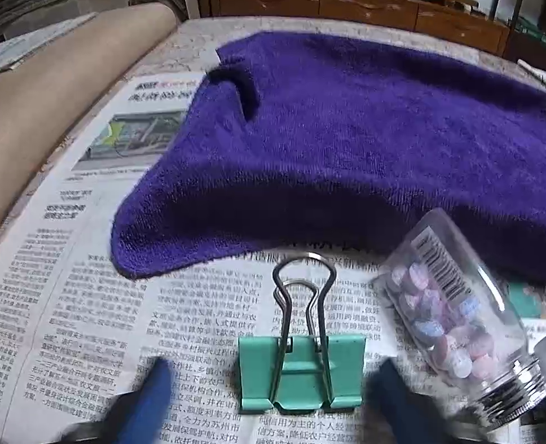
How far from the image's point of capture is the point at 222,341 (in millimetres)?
124

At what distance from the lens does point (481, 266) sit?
10.5 centimetres

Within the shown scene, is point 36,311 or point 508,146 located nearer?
point 36,311

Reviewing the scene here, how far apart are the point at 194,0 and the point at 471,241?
2070 mm

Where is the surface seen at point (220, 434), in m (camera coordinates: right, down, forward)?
(-0.018, 0.070, 0.099)

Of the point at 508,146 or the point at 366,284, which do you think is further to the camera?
the point at 508,146

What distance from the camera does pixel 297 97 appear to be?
245 mm

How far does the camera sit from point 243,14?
68.94 inches

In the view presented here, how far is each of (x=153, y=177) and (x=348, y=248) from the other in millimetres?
92

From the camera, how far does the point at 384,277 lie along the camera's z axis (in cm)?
13.4

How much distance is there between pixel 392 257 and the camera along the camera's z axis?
130mm

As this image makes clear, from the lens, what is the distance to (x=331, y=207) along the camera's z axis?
0.441 ft

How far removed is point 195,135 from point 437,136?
16.2cm

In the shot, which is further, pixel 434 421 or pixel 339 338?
pixel 339 338

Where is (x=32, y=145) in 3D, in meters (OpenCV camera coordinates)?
(-0.170, -0.062, 0.201)

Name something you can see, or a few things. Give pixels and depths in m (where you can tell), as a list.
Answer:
- newspaper (54, 287): 0.139 m
- green binder clip (299, 372): 0.103 m
- purple towel (391, 152): 0.200 m
- clear pill bottle (460, 315)

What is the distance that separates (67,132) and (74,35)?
0.603ft

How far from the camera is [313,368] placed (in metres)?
0.102
